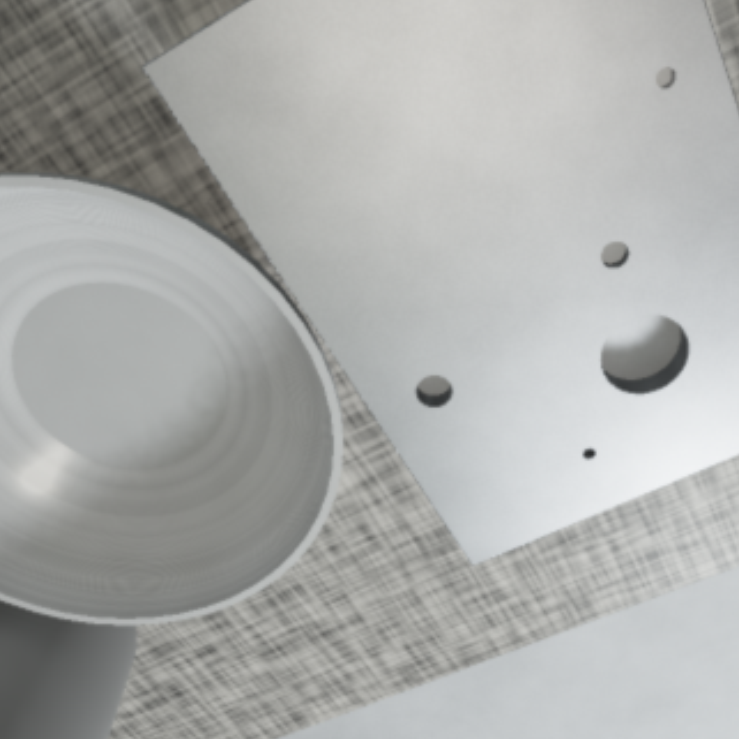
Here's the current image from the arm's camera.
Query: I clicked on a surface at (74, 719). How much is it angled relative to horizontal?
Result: 89°
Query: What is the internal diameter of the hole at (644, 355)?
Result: 2.4 centimetres
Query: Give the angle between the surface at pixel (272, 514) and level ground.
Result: 44°
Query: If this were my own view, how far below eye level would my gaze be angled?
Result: 63°
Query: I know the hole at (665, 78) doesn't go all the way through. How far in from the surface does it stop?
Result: 0.4 centimetres
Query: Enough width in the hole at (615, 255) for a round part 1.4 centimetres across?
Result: no
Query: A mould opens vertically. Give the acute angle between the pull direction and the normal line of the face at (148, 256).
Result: 26°
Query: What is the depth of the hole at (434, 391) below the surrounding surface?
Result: 0.7 centimetres
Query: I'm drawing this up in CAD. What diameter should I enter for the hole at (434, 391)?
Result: 1.0 centimetres
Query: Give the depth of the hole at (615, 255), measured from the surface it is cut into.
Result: 0.4 centimetres
